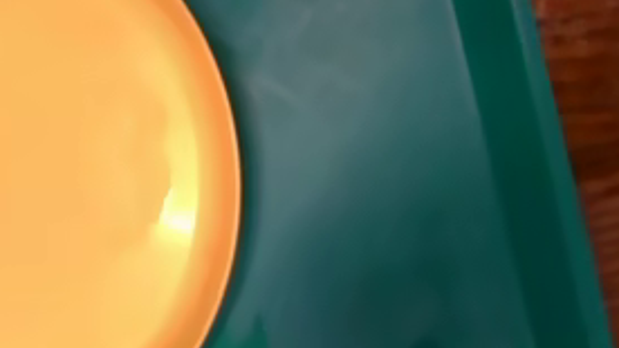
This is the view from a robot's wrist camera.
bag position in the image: bag not visible
the blue tray at (422, 207) distance from lens: 0.22 m
